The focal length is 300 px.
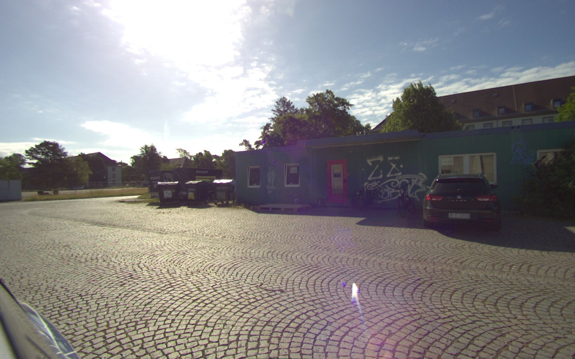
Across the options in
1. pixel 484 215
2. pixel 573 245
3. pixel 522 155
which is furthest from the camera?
pixel 522 155

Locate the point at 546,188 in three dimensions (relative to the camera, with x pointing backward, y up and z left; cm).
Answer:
(-942, -29, -833)

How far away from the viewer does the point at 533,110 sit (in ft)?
177

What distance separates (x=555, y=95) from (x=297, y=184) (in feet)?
213

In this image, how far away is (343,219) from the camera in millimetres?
9852

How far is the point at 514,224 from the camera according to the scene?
25.8ft

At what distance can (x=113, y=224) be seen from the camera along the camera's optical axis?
1174cm

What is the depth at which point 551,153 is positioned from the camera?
10.5 meters

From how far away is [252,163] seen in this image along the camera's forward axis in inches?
649

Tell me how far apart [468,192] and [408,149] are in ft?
18.1

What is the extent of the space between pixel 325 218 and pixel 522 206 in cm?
671

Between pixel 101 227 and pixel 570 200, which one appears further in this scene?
pixel 101 227

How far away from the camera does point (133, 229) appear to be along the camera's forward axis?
1017 centimetres

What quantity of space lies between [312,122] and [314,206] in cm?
2937

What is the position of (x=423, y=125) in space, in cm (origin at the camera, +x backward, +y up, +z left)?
(-3357, 583, -1578)

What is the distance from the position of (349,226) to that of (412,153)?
5.44 m

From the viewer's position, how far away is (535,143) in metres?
10.1

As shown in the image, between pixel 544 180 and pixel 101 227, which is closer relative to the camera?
pixel 544 180

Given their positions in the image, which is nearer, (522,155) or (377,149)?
(522,155)

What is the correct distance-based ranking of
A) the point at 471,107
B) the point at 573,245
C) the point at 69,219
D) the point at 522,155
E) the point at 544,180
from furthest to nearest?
the point at 471,107
the point at 69,219
the point at 522,155
the point at 544,180
the point at 573,245

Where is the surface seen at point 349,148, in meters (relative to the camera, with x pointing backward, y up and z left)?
(-13.55, 1.31, -3.00)

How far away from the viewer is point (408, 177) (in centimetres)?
1226

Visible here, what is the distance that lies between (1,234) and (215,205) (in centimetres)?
931
